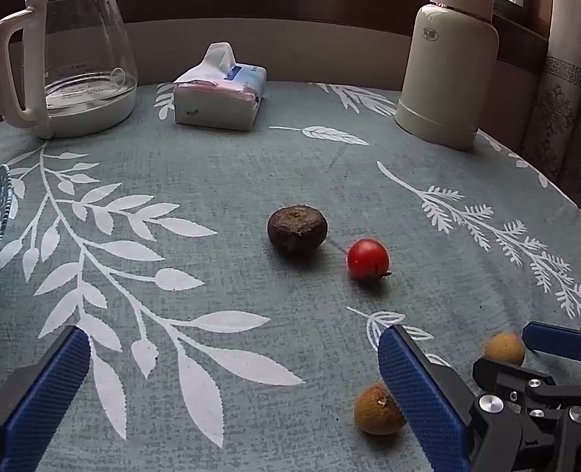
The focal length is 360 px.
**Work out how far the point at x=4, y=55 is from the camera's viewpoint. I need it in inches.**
9.3 in

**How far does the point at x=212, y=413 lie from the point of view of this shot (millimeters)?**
147 mm

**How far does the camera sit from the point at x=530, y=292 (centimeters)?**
23.9 cm

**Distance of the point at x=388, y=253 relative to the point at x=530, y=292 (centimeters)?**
12.8 cm

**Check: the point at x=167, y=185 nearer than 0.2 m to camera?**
no

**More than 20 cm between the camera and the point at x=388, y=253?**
yes

